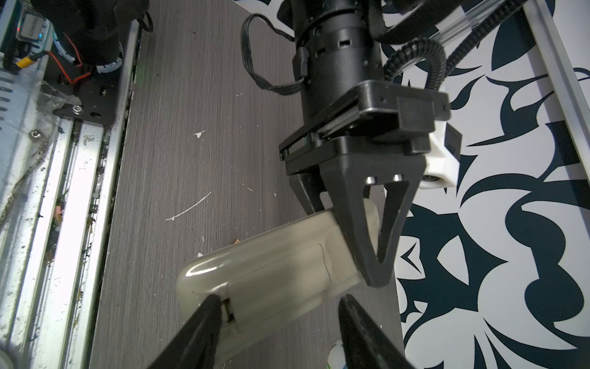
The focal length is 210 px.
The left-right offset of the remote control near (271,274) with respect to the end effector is 0.4 cm to the left.
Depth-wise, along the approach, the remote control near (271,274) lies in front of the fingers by 1.5 cm.
